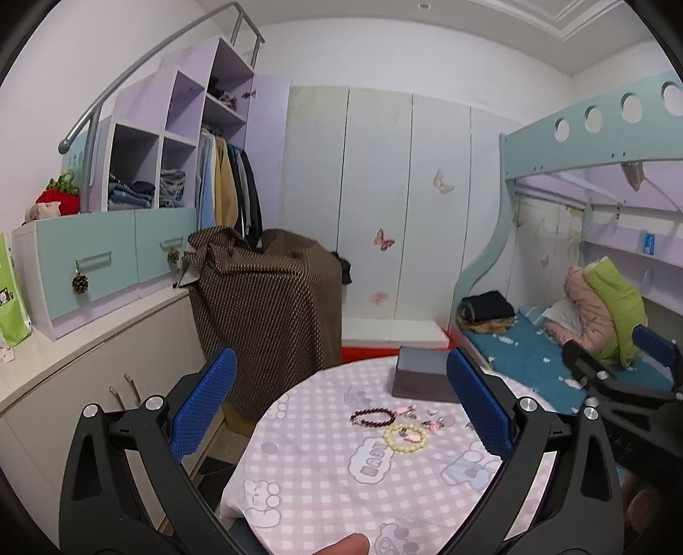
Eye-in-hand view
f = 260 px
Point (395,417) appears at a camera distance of 39.5 centimetres.
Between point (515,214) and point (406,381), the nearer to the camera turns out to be point (406,381).
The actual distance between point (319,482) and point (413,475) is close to 12.9 centimetres.
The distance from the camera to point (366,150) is 141.3 centimetres.
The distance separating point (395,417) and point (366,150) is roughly 140.8 centimetres.
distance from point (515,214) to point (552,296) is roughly 72.3 centimetres
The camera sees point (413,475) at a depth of 27.3 centimetres.
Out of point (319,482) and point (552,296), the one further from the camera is point (552,296).
